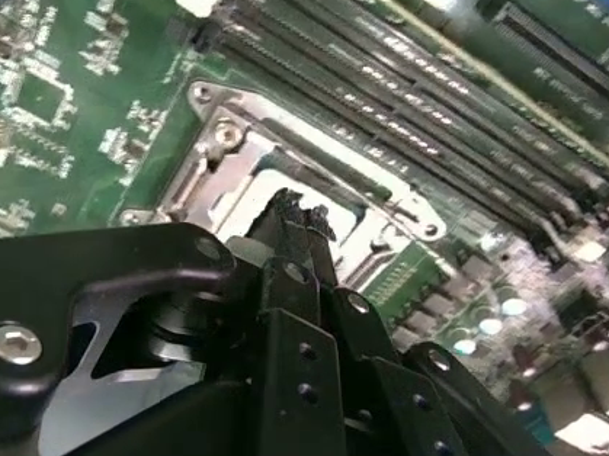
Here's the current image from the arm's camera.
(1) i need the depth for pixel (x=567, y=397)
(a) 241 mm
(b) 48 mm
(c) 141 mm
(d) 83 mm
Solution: a
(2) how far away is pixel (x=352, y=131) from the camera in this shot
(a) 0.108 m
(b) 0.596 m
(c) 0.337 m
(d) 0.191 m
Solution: d
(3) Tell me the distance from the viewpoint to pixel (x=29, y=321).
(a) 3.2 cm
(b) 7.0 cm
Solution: b
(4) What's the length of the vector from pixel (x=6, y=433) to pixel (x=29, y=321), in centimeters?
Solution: 1.4 cm
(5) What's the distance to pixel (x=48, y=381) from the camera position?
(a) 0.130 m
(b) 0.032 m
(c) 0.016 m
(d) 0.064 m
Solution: d
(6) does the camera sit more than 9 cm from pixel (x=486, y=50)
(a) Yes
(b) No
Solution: a
